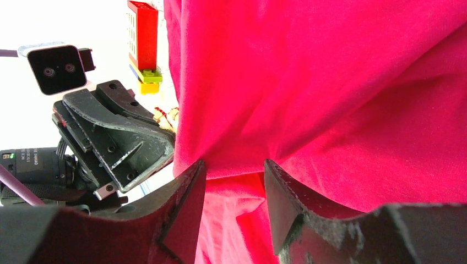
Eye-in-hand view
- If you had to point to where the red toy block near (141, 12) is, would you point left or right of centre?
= left
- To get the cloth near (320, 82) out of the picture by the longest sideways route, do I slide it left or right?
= left
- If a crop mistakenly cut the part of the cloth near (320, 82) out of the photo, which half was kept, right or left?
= left
